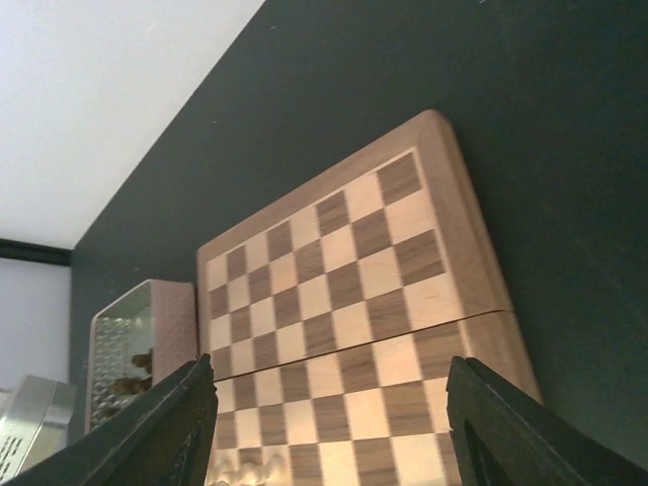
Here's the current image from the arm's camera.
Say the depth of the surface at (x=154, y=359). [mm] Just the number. 401
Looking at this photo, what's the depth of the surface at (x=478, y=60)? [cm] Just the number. 28.0
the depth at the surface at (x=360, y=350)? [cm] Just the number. 26.9
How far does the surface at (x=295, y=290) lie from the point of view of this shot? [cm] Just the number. 32.2
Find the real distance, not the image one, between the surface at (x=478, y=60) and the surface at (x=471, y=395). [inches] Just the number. 10.6
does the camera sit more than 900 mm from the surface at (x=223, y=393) no
